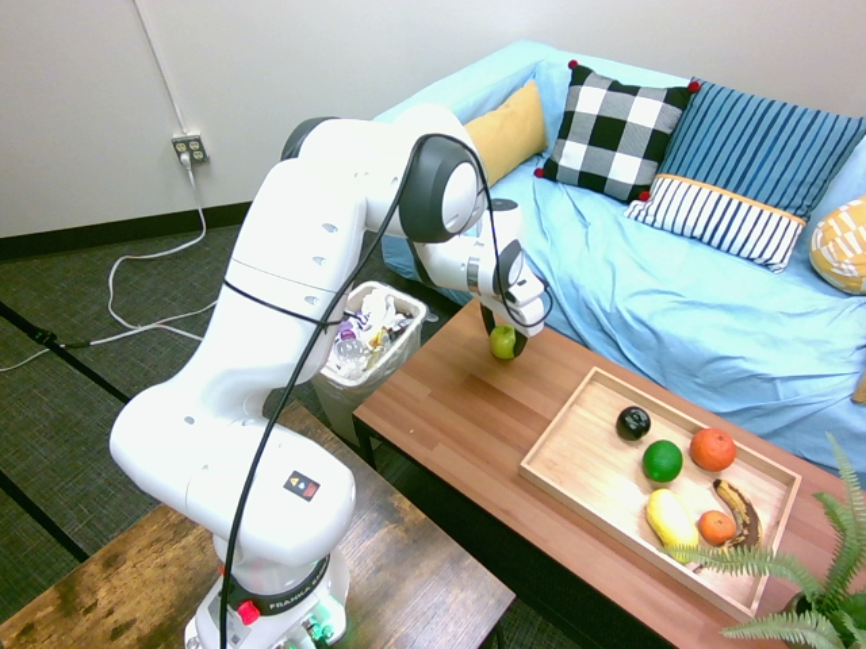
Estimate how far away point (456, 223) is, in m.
0.521
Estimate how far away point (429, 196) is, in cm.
49.8
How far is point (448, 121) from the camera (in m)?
0.601
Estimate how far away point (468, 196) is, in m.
0.514
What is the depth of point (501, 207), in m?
0.920
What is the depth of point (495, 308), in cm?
109.4
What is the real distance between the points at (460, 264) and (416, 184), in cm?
40.7
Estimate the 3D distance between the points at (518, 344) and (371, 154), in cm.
65.7
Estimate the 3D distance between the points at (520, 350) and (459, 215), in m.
0.645
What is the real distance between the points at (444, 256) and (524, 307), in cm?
19.2
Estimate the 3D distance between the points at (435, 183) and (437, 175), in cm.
0.8
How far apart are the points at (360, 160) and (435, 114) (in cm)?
13.4
